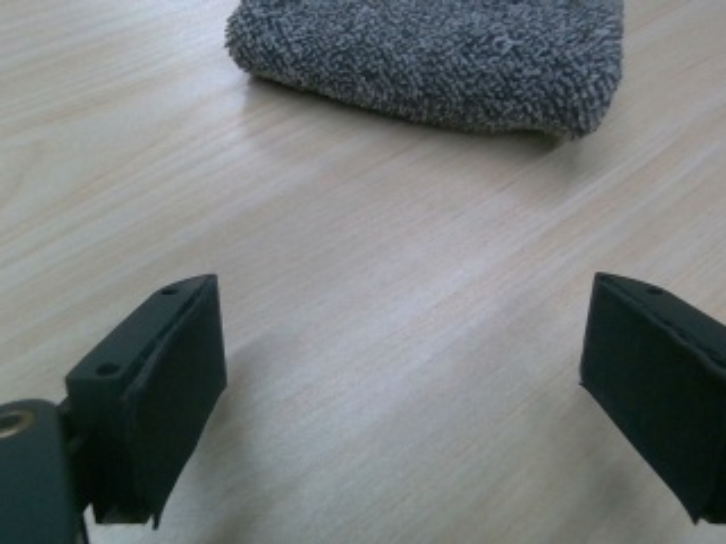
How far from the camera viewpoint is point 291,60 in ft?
0.474

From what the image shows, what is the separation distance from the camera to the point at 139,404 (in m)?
0.064

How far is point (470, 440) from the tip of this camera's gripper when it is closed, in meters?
0.034

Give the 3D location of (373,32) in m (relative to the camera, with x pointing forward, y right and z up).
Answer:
(0.138, 0.003, 0.067)

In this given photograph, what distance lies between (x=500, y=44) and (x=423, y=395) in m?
0.093

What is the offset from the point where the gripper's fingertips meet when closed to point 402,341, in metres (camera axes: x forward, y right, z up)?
(0.007, 0.002, -0.009)

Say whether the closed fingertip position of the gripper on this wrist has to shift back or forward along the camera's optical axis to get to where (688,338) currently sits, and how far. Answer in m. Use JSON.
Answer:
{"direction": "back", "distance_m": 0.042}

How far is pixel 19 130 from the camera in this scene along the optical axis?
14.6 cm

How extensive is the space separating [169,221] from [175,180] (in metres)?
0.014

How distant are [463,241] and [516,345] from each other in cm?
3.2

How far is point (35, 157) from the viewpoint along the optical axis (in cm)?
14.1

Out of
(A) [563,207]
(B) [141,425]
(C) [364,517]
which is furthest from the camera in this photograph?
(A) [563,207]

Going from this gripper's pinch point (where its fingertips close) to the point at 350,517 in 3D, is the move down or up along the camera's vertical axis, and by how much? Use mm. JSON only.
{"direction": "down", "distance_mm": 43}

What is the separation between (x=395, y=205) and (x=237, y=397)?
0.222ft

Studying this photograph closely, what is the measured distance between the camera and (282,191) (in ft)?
0.462

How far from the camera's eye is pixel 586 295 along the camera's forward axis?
5.12 inches

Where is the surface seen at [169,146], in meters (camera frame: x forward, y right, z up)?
(0.147, -0.058, 0.038)

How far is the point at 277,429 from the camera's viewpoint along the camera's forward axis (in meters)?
0.108

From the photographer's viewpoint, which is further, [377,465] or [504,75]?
[504,75]

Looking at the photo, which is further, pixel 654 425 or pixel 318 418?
pixel 318 418

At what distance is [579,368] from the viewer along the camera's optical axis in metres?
0.117

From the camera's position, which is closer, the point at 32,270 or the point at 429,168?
the point at 32,270

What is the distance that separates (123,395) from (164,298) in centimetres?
2.4

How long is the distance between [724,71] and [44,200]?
0.755 feet

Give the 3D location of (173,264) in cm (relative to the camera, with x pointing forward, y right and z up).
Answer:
(12.7, -4.9, 0.2)

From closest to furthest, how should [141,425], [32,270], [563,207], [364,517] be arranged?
[141,425] < [364,517] < [32,270] < [563,207]

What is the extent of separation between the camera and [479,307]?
0.126 meters
